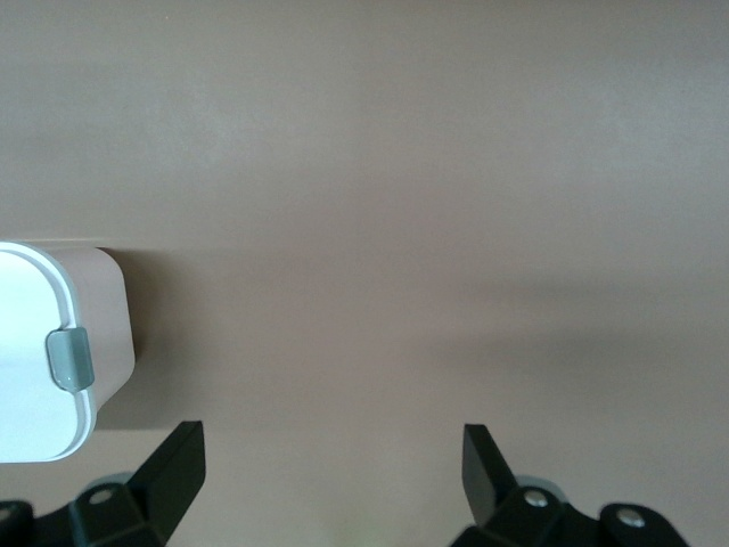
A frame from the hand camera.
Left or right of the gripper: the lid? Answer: left
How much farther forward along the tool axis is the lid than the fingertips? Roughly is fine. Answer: 11 inches
